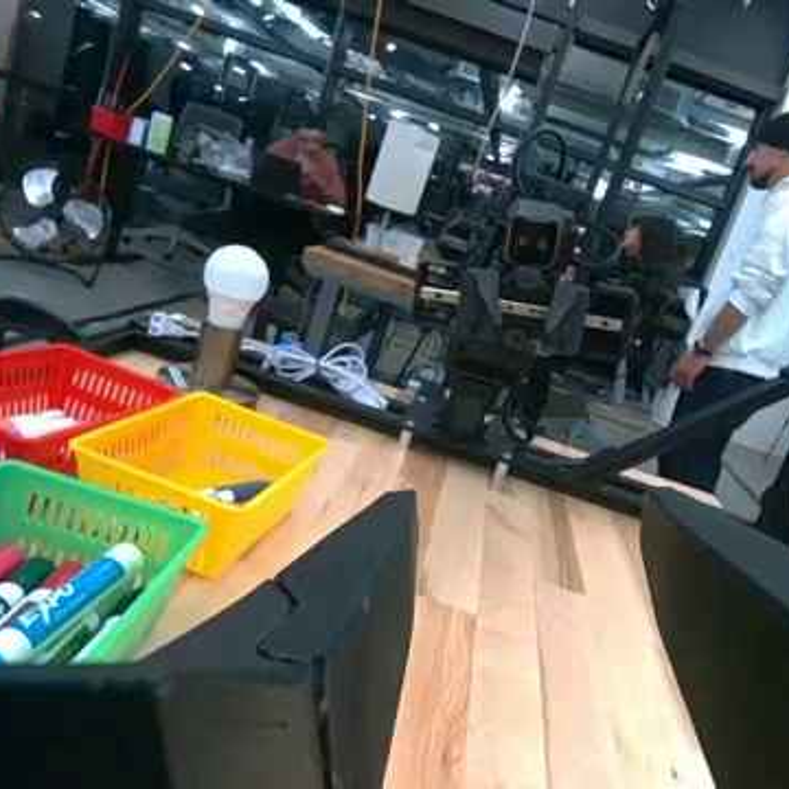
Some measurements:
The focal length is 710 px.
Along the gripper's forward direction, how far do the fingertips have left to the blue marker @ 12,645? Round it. 5 inches
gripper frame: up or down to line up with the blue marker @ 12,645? down
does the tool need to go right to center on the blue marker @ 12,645 no
